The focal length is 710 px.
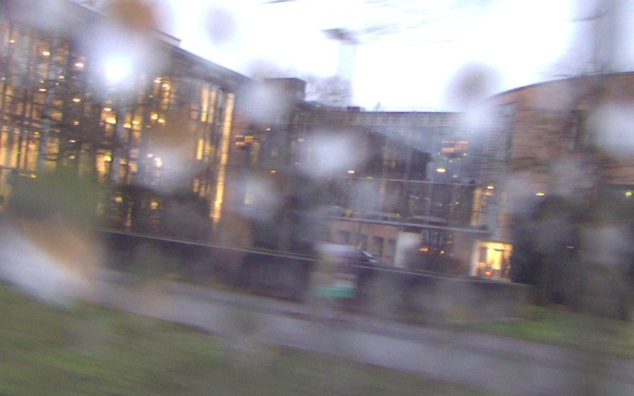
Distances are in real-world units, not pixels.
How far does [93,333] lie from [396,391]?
11.9ft

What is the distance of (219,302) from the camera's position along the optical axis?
41.1 ft

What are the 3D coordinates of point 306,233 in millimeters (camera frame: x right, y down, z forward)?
(-330, 1104, 22596)

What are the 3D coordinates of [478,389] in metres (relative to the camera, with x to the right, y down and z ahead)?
(1.54, 1.76, 6.58)

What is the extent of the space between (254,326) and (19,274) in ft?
19.5

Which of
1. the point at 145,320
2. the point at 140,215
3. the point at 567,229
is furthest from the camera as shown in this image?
the point at 140,215

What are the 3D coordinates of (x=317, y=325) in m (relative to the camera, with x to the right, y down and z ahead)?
(0.02, 1.92, 11.00)

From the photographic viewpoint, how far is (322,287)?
37.6ft

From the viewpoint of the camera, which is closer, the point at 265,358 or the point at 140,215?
the point at 265,358

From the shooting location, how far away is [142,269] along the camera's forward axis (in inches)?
676

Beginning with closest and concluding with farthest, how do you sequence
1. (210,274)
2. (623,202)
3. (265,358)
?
(623,202), (265,358), (210,274)

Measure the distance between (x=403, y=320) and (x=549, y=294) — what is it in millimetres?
5810

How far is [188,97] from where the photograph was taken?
25173mm

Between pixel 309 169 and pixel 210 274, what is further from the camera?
pixel 309 169

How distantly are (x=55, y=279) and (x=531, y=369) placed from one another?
29.3ft

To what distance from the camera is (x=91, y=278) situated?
14467 millimetres

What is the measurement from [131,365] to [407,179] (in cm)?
4637

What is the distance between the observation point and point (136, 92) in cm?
2473

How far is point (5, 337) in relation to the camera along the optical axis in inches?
290

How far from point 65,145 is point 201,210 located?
5.35 metres

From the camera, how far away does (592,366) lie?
4.93 m

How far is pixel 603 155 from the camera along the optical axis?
510 centimetres

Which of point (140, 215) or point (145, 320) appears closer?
point (145, 320)
